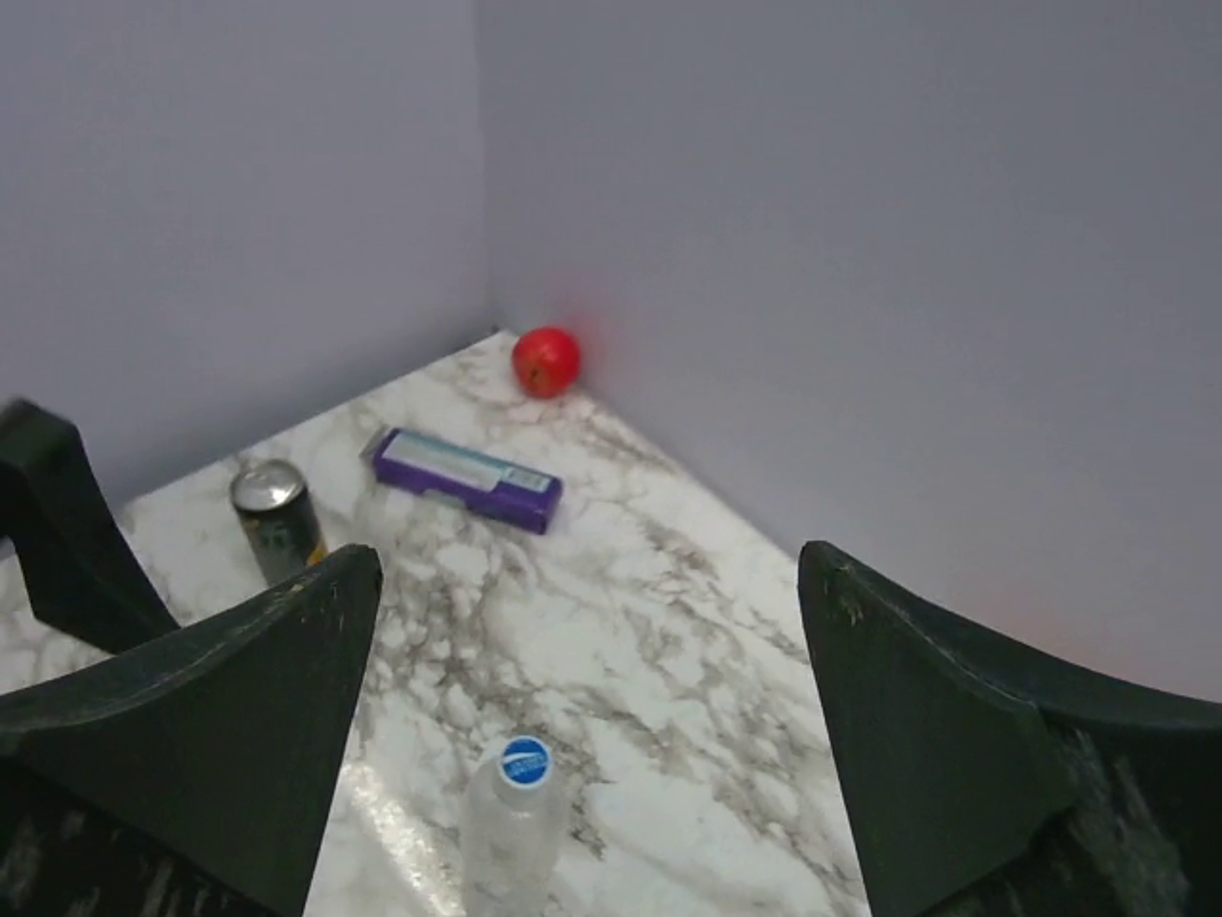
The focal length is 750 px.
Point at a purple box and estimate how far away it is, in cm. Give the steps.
Position in the image: (506, 491)
Endpoints: (367, 447), (554, 507)
Apparent size = √((554 − 367)² + (507 − 447)²) = 196 px
Real size ≈ 20.3 cm
Distance from the camera = focal length × real size / apparent size = 750 × 20.3 / 196 = 77.7 cm
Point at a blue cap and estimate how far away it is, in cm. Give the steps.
Position in the image: (524, 768)
Endpoints: (525, 736), (525, 788)
Apparent size = 788 − 736 = 52 px
Real size ≈ 2.6 cm
Distance from the camera = focal length × real size / apparent size = 750 × 2.6 / 52 = 37.5 cm
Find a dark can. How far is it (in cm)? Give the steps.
Position in the image: (270, 495)
Endpoints: (244, 532), (311, 503)
Apparent size = √((311 − 244)² + (532 − 503)²) = 73 px
Real size ≈ 5.3 cm
Distance from the camera = focal length × real size / apparent size = 750 × 5.3 / 73 = 54.5 cm
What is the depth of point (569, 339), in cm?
86.6
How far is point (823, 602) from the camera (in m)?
0.131
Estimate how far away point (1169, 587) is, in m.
0.486
